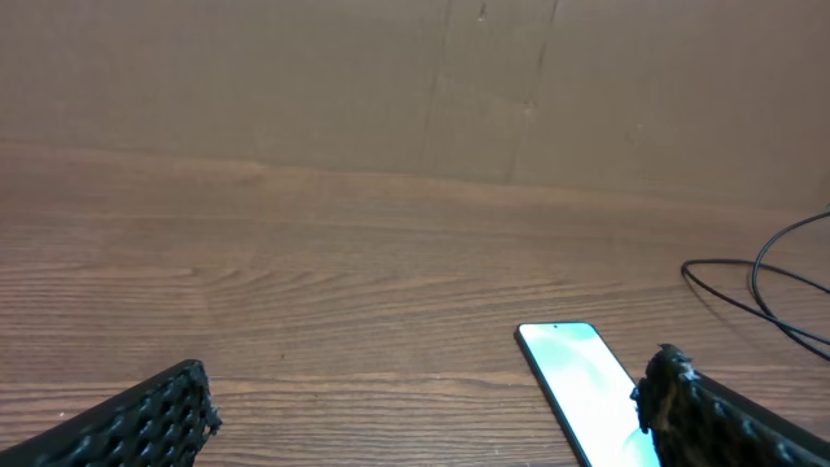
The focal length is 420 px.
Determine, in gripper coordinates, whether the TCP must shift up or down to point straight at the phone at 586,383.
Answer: Down.
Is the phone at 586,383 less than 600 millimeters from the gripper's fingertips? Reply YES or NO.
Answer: YES.
